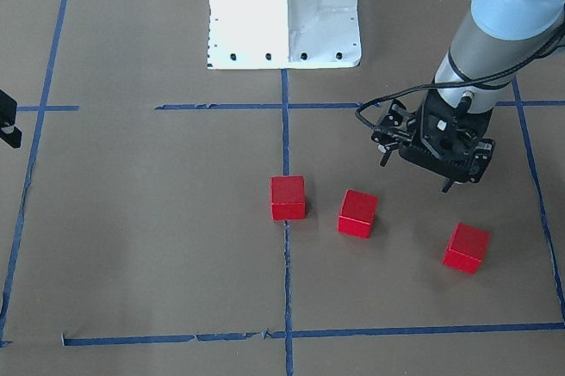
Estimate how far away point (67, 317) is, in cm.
83.5
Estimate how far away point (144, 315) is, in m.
0.842
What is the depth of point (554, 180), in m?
0.962
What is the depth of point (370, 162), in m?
0.959
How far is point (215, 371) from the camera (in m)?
0.811
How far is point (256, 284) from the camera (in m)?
0.865
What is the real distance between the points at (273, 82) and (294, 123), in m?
0.096
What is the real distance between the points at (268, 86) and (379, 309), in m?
0.438
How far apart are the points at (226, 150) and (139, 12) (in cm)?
33.9
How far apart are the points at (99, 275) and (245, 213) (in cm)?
23.1
